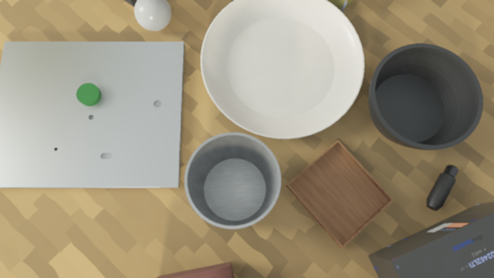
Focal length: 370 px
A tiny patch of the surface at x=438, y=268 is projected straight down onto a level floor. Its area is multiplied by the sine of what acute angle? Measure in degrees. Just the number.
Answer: 90
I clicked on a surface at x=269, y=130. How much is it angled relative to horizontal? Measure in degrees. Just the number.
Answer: 34
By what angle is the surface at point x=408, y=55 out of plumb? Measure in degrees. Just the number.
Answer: 14
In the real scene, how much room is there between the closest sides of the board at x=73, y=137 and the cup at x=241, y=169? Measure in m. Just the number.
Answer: 0.025
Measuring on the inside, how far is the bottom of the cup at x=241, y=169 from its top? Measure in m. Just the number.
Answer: 0.087
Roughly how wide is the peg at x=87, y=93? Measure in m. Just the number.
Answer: 0.026
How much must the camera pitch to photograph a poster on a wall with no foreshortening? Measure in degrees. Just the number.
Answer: 77
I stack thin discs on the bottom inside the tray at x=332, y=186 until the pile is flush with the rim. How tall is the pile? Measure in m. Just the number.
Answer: 0.009
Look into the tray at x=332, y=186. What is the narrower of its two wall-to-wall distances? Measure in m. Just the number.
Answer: 0.074
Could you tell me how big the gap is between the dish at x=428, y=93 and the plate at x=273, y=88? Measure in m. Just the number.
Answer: 0.009
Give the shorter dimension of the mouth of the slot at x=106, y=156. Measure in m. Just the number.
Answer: 0.007
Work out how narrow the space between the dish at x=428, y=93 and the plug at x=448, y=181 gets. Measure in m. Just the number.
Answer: 0.026
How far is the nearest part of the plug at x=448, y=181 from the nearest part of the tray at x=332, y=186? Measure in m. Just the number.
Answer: 0.037
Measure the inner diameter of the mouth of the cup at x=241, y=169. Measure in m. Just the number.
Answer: 0.080
